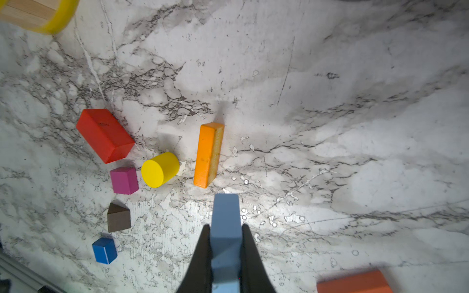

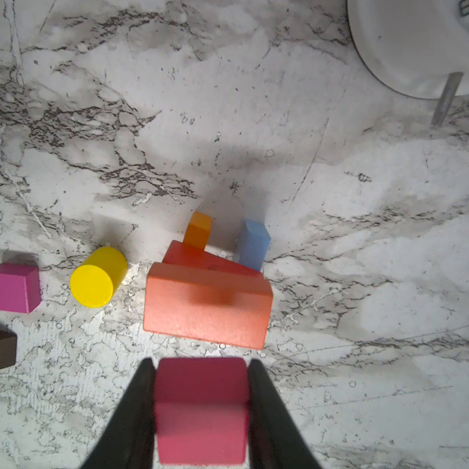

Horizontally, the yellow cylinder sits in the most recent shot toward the left.
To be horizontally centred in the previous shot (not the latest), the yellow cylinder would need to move right.
